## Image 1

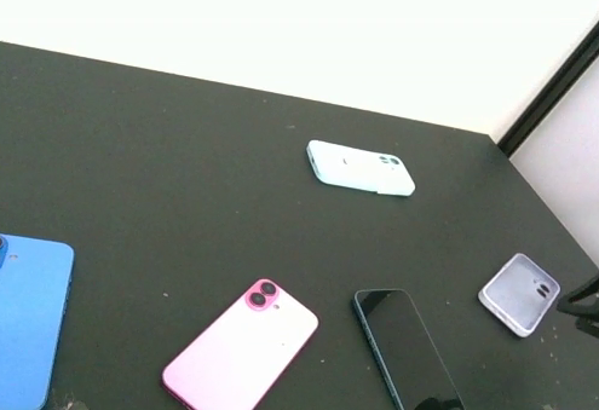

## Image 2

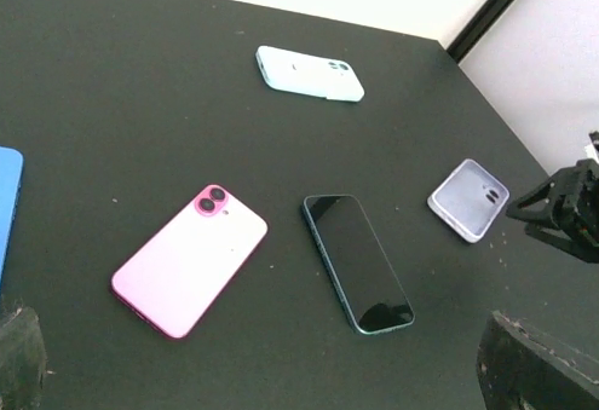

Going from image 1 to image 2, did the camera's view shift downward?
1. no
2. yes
2. yes

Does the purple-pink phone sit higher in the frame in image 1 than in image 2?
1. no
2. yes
1. no

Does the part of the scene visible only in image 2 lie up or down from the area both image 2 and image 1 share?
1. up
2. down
2. down

